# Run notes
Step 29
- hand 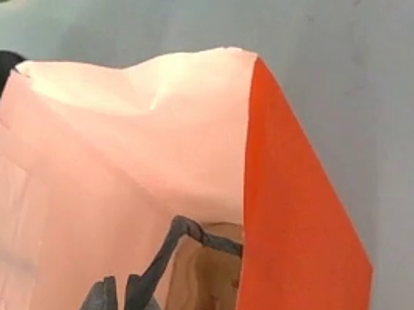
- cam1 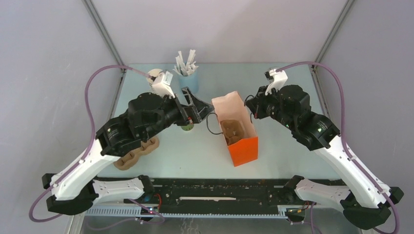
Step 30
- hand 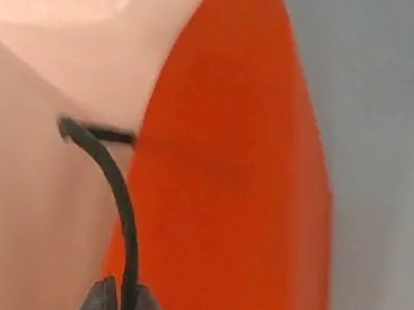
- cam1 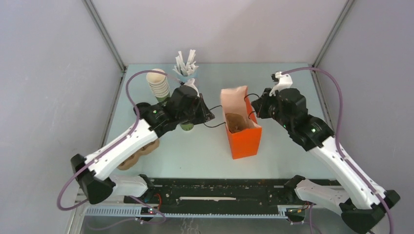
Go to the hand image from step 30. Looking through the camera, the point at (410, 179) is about 43.7 centimetres away.
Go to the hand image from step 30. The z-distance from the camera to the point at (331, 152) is 45.3 centimetres.
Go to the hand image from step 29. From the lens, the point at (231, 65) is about 24.9 centimetres away.
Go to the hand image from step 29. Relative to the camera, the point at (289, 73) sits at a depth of 55.4 centimetres.
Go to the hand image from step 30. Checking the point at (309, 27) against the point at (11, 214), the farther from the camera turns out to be the point at (309, 27).
